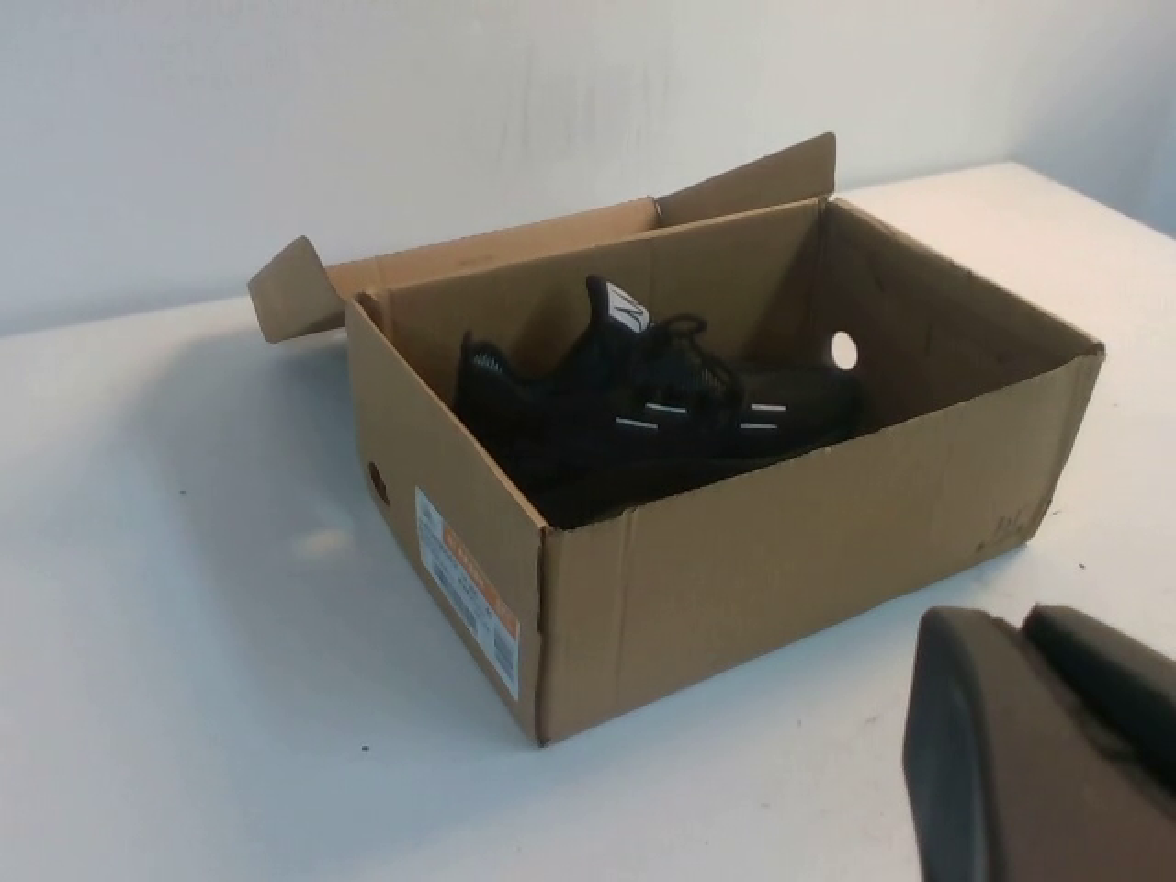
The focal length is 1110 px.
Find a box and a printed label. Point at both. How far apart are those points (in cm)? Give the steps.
Box: at (594, 620), depth ≈ 46.1 cm
Printed label: at (627, 311), depth ≈ 59.0 cm
Gap across the image ≈ 14.7 cm
Depth gap = 59.0 - 46.1 = 12.9 cm
Straight-line distance = √(gap across the image² + depth gap²) = √(14.7² + 12.9²) = 19.6 cm
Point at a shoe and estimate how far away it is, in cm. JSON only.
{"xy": [644, 418], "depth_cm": 59.2}
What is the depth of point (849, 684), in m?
0.53
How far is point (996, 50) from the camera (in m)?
1.01
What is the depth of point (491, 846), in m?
0.45
